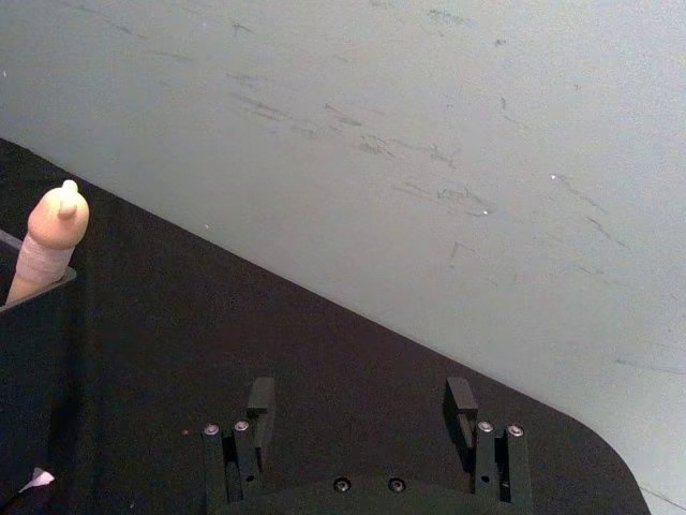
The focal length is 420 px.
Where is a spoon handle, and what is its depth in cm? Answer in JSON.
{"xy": [54, 230], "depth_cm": 14.2}
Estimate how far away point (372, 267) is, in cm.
43.6
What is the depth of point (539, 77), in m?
0.33
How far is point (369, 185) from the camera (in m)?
0.41
